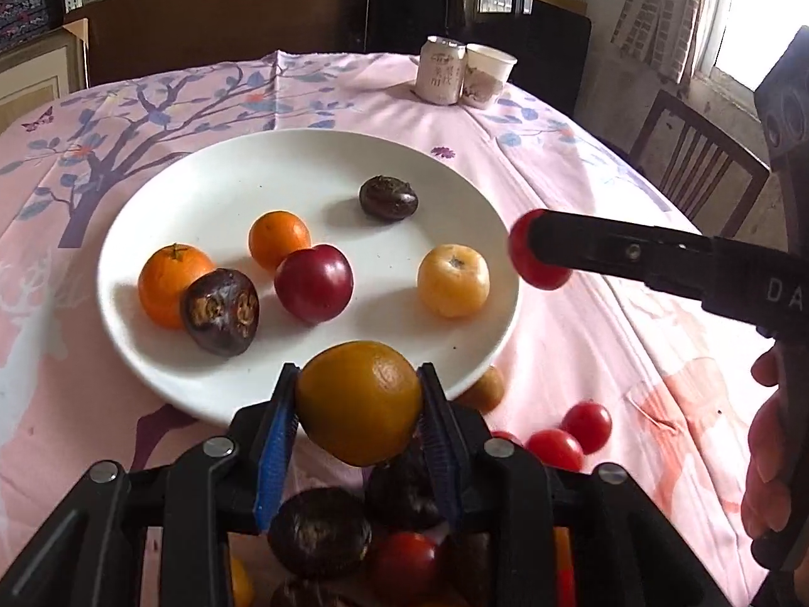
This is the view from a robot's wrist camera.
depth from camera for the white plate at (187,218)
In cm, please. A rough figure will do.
25 cm
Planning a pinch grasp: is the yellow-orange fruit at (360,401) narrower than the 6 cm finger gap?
yes
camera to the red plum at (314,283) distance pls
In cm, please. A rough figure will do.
19 cm
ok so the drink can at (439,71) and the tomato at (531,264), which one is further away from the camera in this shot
the drink can
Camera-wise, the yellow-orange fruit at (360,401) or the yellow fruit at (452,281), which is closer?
the yellow-orange fruit
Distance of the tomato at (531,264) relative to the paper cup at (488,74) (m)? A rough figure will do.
0.44 m
